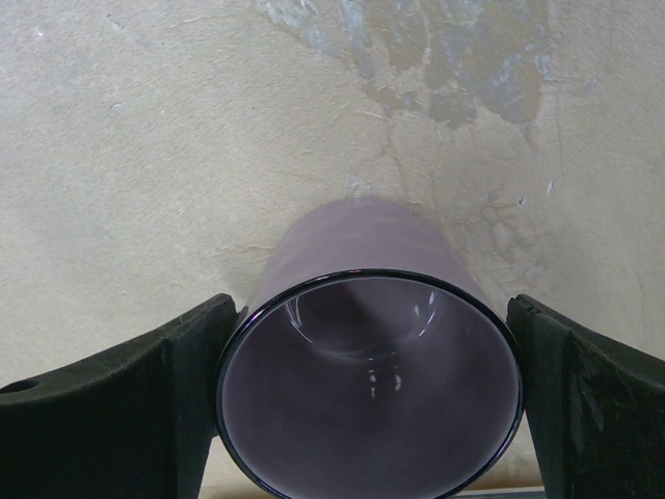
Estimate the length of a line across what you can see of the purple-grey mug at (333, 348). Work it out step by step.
Real size ≈ 8.0 cm
Opposite edges: (224, 348), (515, 348)
Size in pixels = 515 − 224 = 291 px
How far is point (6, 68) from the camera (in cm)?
16.5
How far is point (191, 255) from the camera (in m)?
0.198
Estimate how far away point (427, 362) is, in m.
0.182
